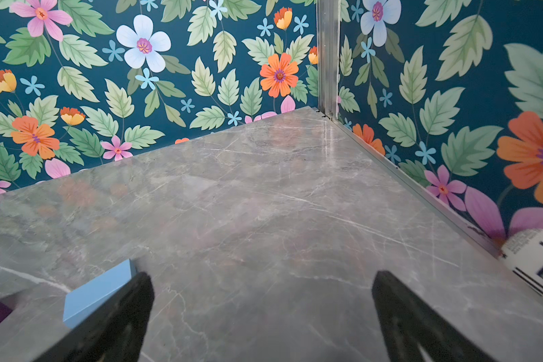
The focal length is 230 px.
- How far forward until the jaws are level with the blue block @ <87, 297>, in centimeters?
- 7.9 centimeters
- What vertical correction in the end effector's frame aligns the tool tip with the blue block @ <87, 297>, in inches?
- down by 5.0 inches
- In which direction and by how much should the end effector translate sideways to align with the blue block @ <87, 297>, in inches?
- left by 6.5 inches
